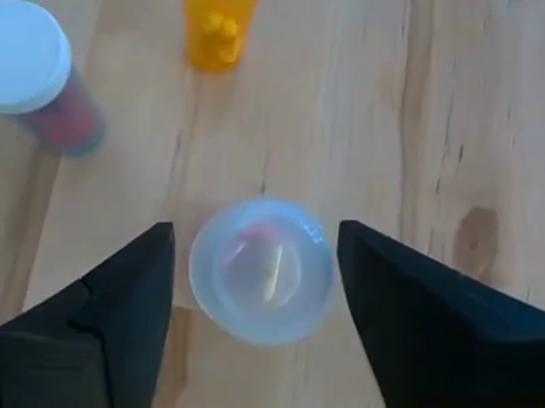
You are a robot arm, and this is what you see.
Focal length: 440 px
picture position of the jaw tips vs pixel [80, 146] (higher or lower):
lower
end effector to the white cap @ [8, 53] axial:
0.6 cm
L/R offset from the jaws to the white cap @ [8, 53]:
left 5.9 cm
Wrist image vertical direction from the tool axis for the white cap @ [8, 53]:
up
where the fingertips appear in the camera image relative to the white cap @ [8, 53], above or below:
below
